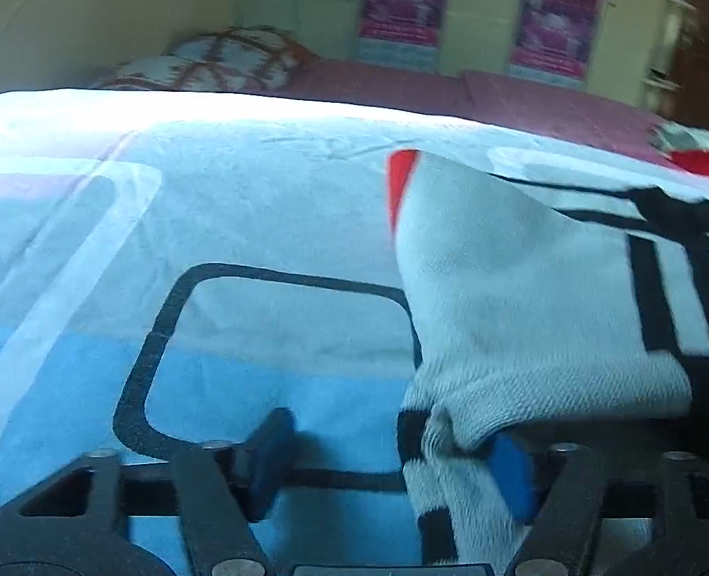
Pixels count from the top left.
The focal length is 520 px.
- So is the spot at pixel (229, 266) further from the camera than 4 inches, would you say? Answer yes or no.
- Yes
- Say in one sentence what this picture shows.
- A gripper is reaching over a bed with a blue patterned cover, where a pale grey knitted item with black and red parts is lying.
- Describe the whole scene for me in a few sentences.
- A light grey knitted item with black stripes and a red part lies on a blue and white cover with rounded outline shapes, just in front of my gripper. Behind it is a pinkish-red covered surface with patterned pillows at the left. Two purple posters or calendars hang on the pale wall at the back.
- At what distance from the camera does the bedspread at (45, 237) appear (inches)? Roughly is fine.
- Approximately 8 inches
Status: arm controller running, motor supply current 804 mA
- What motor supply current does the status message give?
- The motor supply current is 804 mA.
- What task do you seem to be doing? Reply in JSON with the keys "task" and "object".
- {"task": "handling or folding a piece of fabric on a bed", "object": "pale grey knitted item with black stripes"}
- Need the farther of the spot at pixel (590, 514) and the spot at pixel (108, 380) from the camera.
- The spot at pixel (108, 380)
